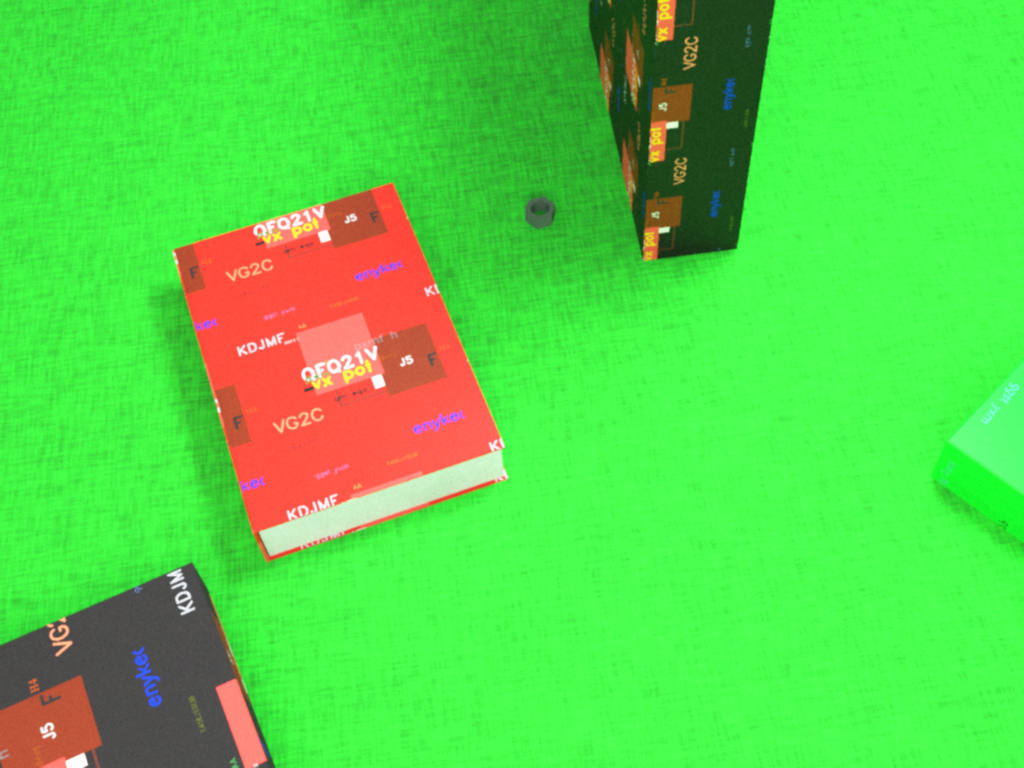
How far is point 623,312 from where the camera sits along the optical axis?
72.5 cm

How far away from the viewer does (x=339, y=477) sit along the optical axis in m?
0.639

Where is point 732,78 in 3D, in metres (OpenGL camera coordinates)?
(0.107, 0.148, -0.633)

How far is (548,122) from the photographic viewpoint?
0.807 meters

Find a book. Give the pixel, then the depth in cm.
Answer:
[336, 371], 67.3 cm

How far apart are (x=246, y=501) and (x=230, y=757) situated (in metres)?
0.126

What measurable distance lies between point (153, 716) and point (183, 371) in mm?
210

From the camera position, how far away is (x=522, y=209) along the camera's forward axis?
2.525ft

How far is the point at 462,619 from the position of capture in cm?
63.0

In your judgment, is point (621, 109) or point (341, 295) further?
point (621, 109)

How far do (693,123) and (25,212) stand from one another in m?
0.407

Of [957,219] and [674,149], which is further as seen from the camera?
[957,219]

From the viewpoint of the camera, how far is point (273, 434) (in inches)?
25.76

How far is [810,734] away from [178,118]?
0.529 metres

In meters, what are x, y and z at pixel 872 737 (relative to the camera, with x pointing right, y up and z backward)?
(0.163, -0.160, -0.589)

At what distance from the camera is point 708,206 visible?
2.331ft

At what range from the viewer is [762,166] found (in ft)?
2.557

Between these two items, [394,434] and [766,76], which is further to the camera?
[766,76]
